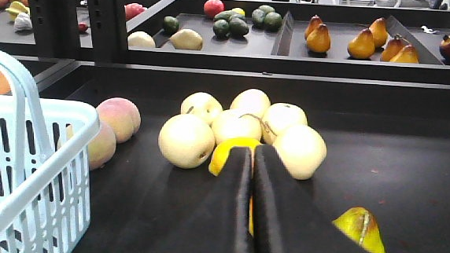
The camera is 362 mm above the shelf.
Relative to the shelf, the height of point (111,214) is 0 mm.
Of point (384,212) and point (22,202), point (384,212) is lower.
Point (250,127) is 55 mm above the shelf.
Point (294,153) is 53 mm above the shelf.
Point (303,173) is 25 mm above the shelf.
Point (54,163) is 152 mm above the shelf.
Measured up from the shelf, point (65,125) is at 126 mm.
